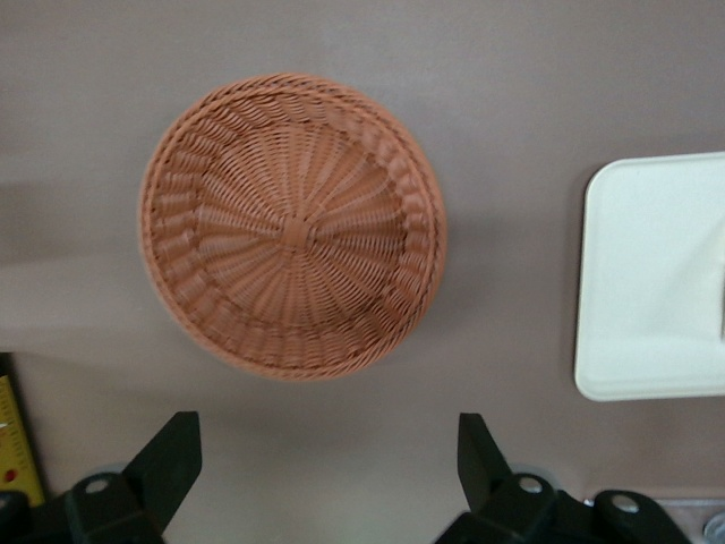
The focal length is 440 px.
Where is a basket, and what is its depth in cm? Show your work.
Location: (292, 215)
Opposite edges: (293, 74), (293, 379)
Size in the image = 379 - 74 = 305 px
Physical size ~ 29.1 cm
Distance = focal length * physical size / size in the image = 440 * 29.1 / 305 = 42.0 cm
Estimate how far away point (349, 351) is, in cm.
45.6
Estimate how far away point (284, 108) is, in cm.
40.3
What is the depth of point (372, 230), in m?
0.447
